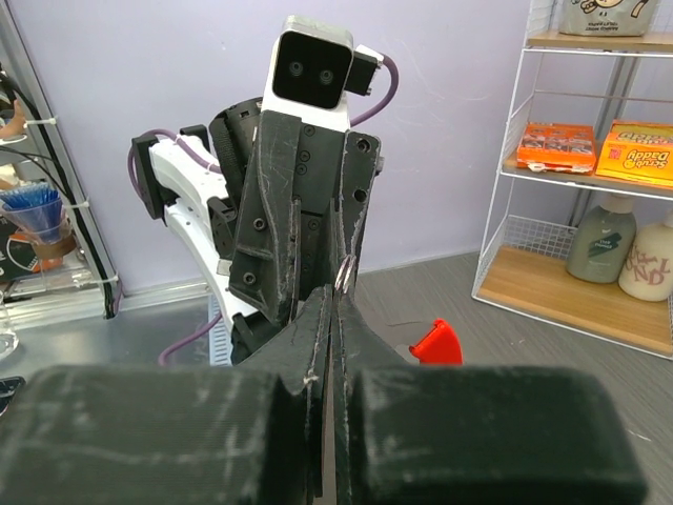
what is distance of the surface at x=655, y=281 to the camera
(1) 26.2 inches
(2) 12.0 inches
(1)
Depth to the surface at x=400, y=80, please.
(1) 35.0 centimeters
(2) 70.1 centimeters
(2)
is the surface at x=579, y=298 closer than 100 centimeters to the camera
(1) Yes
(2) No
(1)
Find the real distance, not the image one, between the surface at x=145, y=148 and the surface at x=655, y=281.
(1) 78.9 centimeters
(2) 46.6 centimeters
(1)
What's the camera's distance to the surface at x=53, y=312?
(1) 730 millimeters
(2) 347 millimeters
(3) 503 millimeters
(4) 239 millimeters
(1)
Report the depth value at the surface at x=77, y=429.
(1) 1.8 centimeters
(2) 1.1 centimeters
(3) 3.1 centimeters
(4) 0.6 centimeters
(3)
